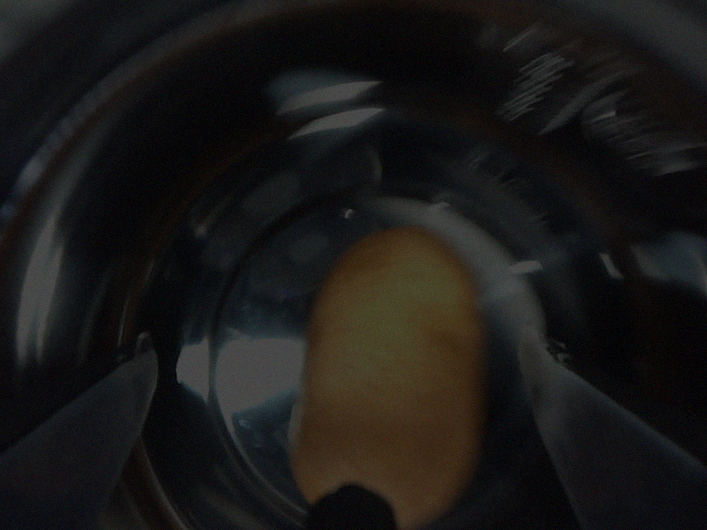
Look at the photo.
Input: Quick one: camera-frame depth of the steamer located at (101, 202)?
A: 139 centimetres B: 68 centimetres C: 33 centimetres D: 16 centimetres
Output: D
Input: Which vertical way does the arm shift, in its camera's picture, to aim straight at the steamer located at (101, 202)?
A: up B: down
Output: A
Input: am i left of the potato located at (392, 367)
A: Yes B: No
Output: A
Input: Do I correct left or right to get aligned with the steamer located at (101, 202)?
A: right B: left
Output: B
